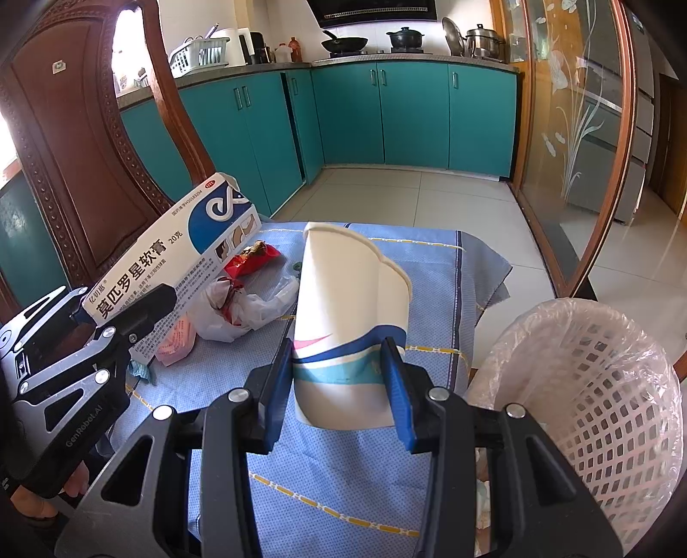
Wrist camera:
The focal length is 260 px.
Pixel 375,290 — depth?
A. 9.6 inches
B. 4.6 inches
B

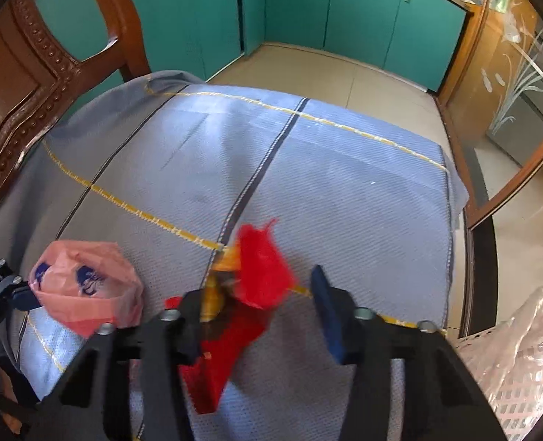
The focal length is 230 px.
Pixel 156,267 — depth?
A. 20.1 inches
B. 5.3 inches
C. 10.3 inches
B

